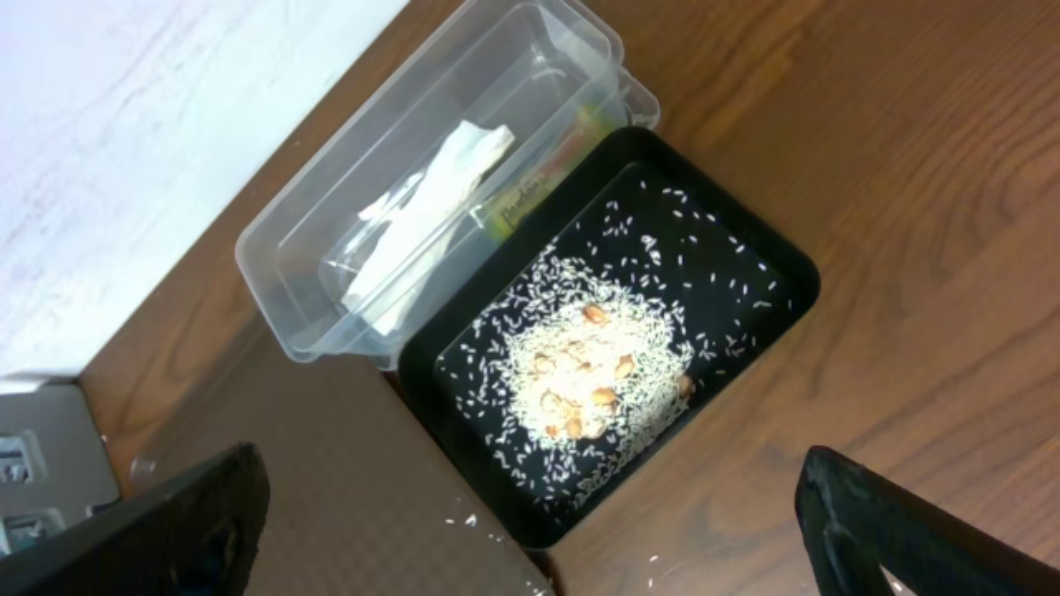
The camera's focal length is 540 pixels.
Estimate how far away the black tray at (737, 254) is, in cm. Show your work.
Real span ≈ 28.9 cm
Edge pixels: (452, 462), (733, 199)
Span in pixels = √((733 − 452)² + (462 − 199)²) = 385 px
Distance = focal length × real span / span in pixels = 540 × 28.9 / 385 = 40.5 cm
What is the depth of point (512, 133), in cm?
46.5
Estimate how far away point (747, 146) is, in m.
0.400
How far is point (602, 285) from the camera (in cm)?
41.8
